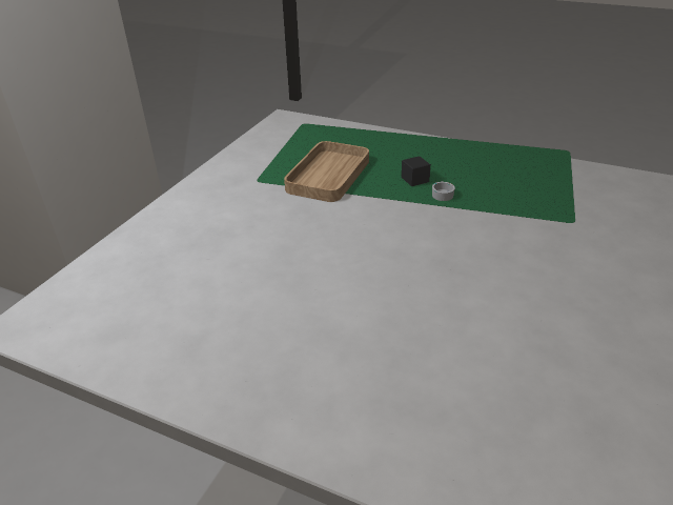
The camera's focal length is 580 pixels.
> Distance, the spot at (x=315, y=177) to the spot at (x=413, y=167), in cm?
17.9 cm
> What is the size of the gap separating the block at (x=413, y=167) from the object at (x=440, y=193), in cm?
3.0 cm
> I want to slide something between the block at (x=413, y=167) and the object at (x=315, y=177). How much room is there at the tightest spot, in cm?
7.5 cm
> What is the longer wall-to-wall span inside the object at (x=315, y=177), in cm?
16.7 cm
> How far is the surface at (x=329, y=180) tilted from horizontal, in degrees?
0°
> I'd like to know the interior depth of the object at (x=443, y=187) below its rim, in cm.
1.3 cm
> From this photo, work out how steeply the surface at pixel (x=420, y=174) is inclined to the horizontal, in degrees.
90°
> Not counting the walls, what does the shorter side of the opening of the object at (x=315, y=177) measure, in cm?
9.9 cm
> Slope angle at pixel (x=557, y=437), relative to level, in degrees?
0°
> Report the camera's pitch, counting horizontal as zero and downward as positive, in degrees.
36°
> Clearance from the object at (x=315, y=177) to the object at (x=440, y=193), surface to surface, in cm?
14.2 cm
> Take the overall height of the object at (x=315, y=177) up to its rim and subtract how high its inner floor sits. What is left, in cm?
2.0 cm
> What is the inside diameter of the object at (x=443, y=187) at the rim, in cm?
3.2 cm
